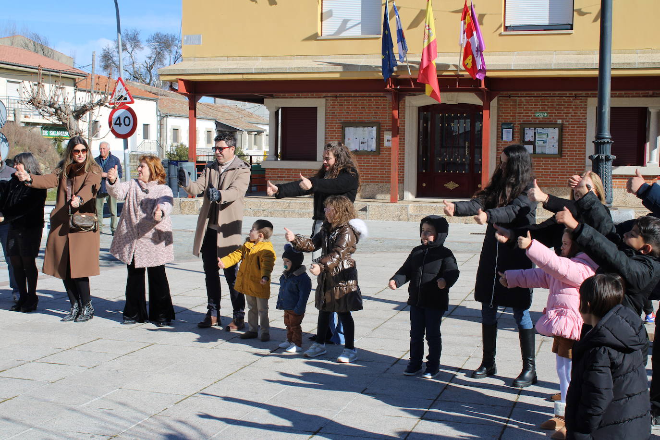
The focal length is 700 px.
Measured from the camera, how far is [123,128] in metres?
11.6

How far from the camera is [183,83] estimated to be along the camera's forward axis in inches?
773

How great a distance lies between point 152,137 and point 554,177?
140 feet

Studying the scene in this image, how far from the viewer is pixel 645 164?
18.2m

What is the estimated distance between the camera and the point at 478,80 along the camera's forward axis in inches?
682

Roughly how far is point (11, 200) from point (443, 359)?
4865mm

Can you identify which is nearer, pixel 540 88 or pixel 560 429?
pixel 560 429

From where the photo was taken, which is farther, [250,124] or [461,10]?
[250,124]

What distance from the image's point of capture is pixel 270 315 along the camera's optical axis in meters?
7.54

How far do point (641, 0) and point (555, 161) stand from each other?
4417mm

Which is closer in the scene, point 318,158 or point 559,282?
point 559,282

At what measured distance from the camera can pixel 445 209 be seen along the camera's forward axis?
14.7 ft

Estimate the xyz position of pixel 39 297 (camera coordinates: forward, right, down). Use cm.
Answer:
(827, -346, 92)

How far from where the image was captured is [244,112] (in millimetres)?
64688

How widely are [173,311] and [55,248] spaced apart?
4.58ft

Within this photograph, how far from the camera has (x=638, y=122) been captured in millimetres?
18219

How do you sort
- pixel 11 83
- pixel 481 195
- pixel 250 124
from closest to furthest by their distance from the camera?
pixel 481 195 → pixel 11 83 → pixel 250 124

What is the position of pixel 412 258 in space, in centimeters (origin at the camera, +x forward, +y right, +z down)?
(548, 65, 30)

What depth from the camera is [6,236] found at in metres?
7.95

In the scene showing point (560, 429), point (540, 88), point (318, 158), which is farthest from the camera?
point (318, 158)

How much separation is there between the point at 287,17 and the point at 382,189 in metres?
5.53

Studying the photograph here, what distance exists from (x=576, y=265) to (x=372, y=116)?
1599cm

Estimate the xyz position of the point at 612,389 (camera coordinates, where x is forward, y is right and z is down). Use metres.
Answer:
(3.23, 1.32, 0.79)
